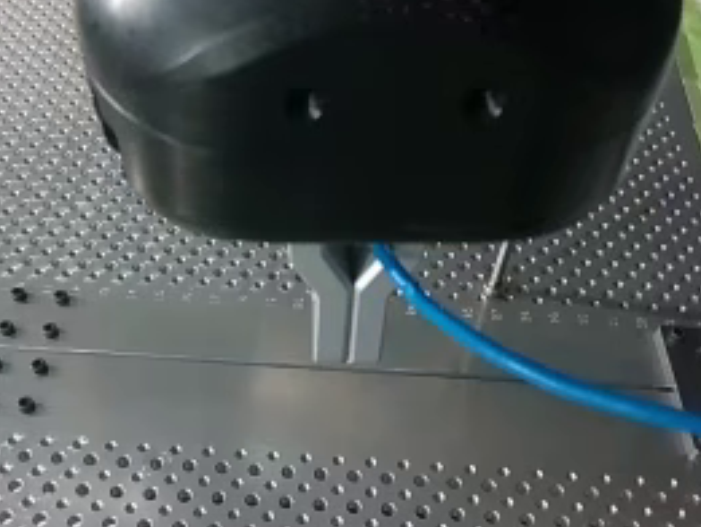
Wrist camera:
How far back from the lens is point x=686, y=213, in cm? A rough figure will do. Its depth is about 67 cm.
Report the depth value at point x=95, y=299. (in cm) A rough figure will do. The camera is 56 cm from point x=95, y=299.
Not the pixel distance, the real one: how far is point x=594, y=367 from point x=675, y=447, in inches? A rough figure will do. 3 in
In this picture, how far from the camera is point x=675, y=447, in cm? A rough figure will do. Maybe 52 cm.
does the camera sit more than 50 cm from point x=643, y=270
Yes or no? yes
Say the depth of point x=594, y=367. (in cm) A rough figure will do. About 56 cm from the camera.
